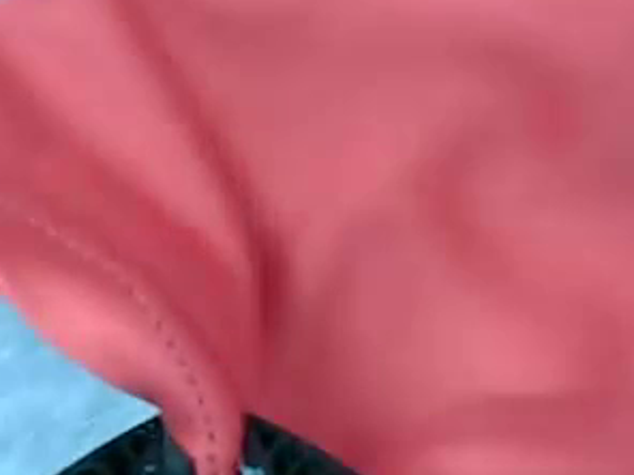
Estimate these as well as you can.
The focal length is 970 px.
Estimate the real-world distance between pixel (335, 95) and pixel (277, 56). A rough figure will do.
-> 1 centimeter
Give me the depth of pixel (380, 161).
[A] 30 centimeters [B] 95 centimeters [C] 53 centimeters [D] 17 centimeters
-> D
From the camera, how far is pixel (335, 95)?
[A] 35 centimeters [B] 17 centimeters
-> B
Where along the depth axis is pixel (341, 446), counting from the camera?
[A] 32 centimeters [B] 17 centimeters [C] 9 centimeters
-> B
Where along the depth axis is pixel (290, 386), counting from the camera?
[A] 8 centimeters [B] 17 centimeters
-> B
